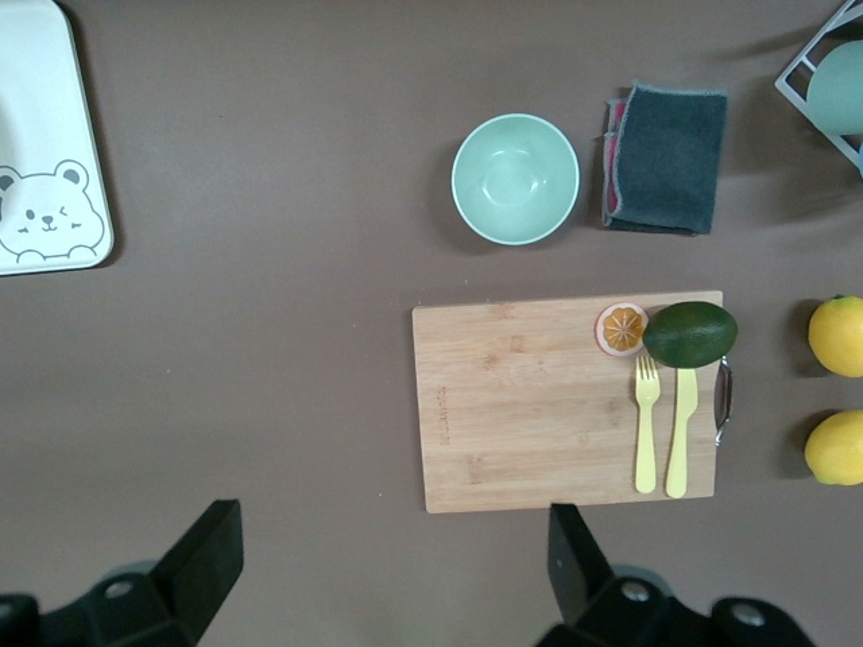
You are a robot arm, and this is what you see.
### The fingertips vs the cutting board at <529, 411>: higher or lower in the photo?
In the photo, the fingertips appear lower than the cutting board at <529, 411>.

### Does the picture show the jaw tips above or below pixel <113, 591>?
The jaw tips appear above pixel <113, 591> in the picture.

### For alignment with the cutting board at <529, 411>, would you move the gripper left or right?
My answer: right.

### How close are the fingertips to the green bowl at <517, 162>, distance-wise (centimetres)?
My estimate: 43.2 centimetres.

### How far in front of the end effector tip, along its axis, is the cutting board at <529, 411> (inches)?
15.8 inches ahead.

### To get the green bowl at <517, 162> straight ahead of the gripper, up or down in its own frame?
It's up in the gripper's frame.

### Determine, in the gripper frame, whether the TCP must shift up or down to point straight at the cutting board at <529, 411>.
Go down.

